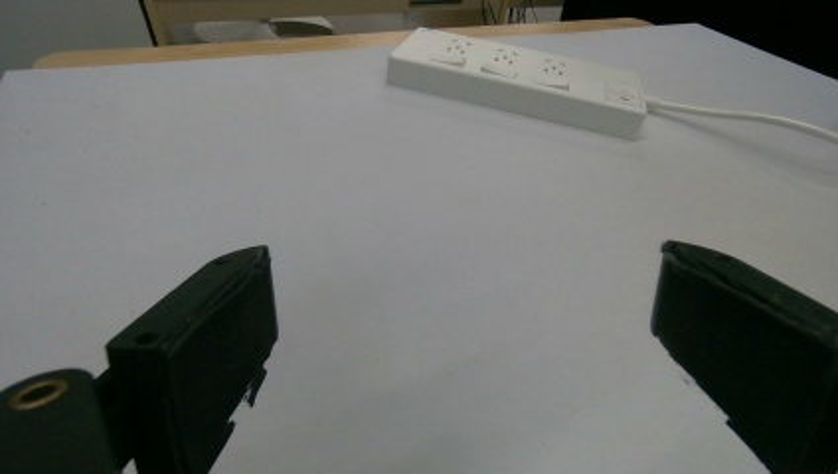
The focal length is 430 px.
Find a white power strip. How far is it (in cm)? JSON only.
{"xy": [574, 93], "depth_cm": 34.0}
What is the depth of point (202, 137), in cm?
29.1
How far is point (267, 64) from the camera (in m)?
0.384
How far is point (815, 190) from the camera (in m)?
0.313
